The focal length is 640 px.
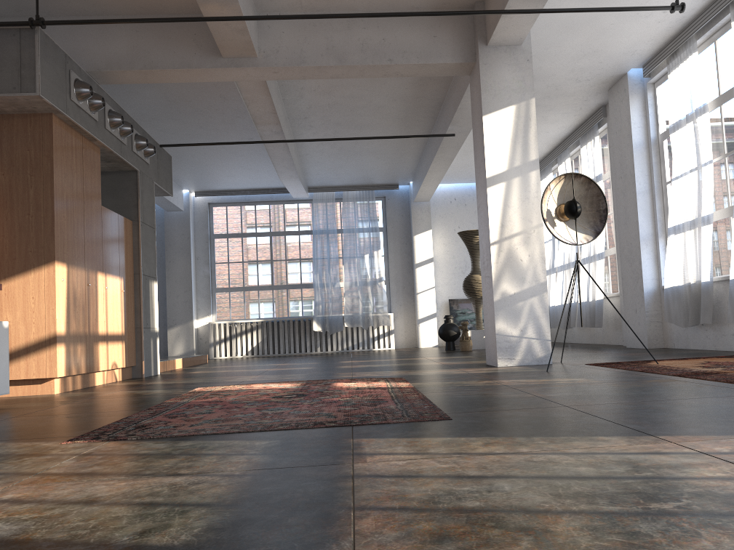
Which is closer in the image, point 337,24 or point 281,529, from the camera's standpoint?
point 281,529

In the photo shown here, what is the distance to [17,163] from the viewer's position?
636 cm

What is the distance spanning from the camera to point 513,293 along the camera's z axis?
22.2 ft

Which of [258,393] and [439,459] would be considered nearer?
[439,459]

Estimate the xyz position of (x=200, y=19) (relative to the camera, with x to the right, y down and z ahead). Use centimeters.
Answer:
(-150, -230, 592)

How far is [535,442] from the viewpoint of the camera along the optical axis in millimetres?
2326

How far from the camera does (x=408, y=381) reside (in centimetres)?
547

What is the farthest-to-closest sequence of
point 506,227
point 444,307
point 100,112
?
1. point 444,307
2. point 100,112
3. point 506,227

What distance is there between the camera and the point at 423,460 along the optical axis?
6.92 feet

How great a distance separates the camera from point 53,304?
6248 mm

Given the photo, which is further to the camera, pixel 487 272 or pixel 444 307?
pixel 444 307

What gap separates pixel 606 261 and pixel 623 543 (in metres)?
10.8

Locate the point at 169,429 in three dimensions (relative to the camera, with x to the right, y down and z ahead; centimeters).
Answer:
(-97, 76, 320)

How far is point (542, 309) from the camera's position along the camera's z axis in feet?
22.2

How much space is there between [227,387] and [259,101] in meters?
4.34

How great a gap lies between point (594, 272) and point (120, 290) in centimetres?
759

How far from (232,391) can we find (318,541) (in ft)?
12.7

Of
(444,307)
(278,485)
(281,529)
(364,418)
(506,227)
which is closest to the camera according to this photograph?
(281,529)

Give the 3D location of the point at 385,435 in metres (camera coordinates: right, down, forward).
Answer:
(0.08, 0.67, 2.67)

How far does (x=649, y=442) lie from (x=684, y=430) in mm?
296

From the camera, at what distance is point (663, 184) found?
8906mm

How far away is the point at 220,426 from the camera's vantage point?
322cm

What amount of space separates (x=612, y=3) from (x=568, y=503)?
7.09 meters
